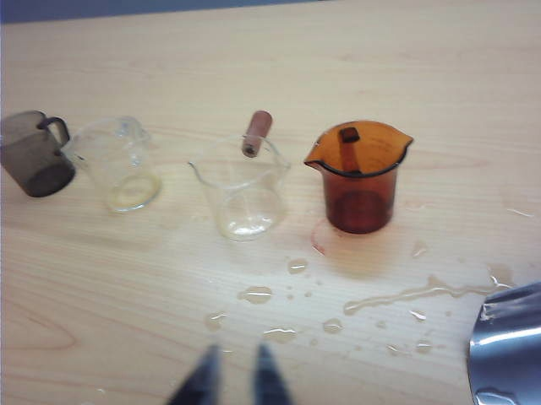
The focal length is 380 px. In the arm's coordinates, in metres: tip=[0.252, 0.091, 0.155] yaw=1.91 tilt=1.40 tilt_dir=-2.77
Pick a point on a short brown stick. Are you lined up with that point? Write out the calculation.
Short brown stick: pixel (256, 132)
Going straight down, the gripper lands: below the picture
Offset right in the picture ≈ -0.024 m
Offset up in the picture ≈ 0.224 m
Picture right, in the arm's axes = (cos(yaw), sin(yaw)) = (cos(1.91), sin(1.91)) = (-0.333, 0.943)
Picture up, in the arm's axes = (-sin(yaw), cos(yaw)) = (-0.943, -0.333)
Move = offset right * picture right + offset up * picture up = -0.024 * (-0.333, 0.943) + 0.224 * (-0.943, -0.333) = (-0.203, -0.097) m
Goal = tip + move = (0.252, 0.091) + (-0.203, -0.097) = (0.049, -0.006) m
Distance to move = sqrt((-0.203)^2 + (-0.097)^2) = 0.225 m
Lined up (within 0.02 m)? 0.225 >= 0.02, so no
